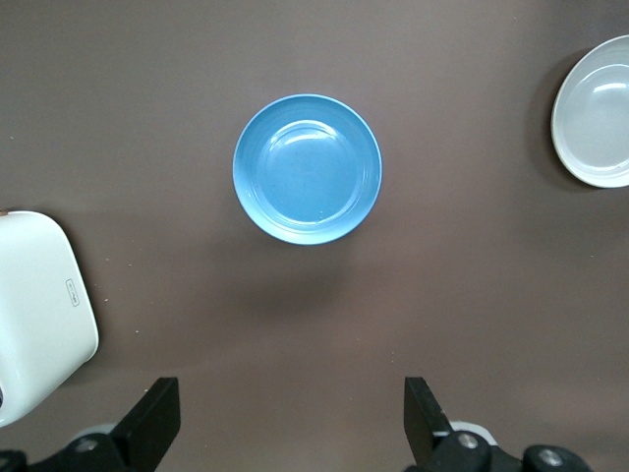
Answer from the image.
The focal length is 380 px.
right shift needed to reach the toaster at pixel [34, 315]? Nope
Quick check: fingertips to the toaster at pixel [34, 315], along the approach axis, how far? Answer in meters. 0.267 meters forward.
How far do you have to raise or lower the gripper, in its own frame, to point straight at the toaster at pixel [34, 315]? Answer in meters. 0.048 meters down.
